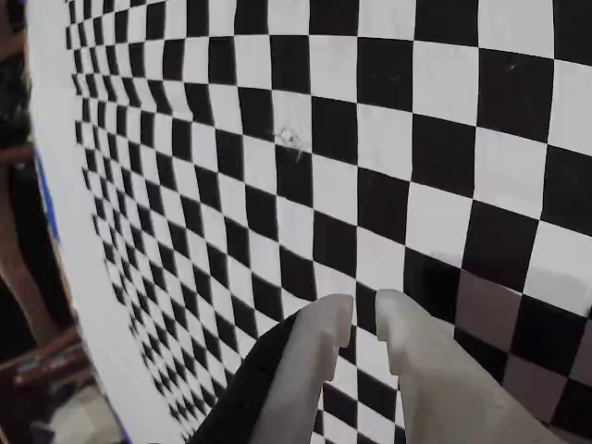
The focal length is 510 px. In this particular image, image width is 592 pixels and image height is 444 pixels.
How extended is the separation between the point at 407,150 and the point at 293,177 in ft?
0.17

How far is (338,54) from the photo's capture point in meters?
0.15

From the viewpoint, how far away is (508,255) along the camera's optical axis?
0.414 ft

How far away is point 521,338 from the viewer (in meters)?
0.13

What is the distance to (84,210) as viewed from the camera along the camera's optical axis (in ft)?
1.31

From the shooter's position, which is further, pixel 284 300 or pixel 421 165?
pixel 284 300

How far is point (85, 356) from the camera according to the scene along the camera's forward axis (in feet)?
3.83

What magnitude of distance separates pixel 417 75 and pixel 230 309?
0.520ft

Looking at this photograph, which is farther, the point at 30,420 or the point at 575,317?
the point at 30,420

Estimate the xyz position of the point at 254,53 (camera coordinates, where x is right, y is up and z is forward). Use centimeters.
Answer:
(-2.8, 5.9, 17.3)

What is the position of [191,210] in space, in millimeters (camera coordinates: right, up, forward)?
(-70, 4, 244)

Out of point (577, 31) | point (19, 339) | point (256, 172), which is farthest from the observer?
point (19, 339)

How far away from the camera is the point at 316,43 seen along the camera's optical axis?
5.93 inches

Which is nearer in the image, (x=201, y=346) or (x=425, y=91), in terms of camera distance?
(x=425, y=91)

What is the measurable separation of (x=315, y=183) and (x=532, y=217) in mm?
78

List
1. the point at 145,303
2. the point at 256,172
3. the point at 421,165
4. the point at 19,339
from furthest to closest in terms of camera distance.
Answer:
the point at 19,339 → the point at 145,303 → the point at 256,172 → the point at 421,165

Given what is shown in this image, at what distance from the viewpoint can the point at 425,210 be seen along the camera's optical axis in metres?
0.14

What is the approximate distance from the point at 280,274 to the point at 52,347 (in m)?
0.70

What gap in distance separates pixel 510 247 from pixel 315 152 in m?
0.07

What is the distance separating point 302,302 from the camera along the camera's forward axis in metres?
0.20

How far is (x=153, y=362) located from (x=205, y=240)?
0.667 ft

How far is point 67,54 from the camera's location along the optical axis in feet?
1.10

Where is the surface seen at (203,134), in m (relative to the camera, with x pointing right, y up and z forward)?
(-0.057, 0.037, 0.214)
